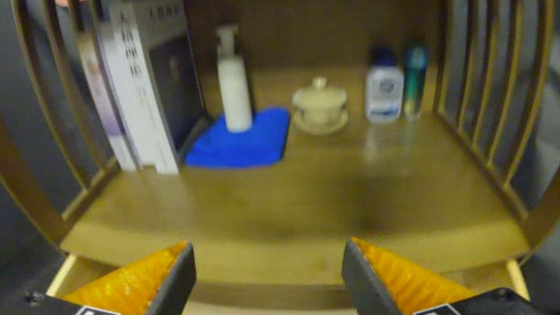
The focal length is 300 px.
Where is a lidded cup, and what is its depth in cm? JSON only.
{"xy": [319, 105], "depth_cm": 44.0}
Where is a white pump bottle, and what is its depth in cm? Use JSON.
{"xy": [233, 81], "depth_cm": 46.0}
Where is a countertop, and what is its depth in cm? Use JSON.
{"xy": [301, 208], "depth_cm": 33.0}
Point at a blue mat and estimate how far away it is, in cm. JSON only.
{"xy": [242, 141], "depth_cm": 45.7}
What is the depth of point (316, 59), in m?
0.481
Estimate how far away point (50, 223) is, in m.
0.273
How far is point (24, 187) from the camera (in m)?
0.240
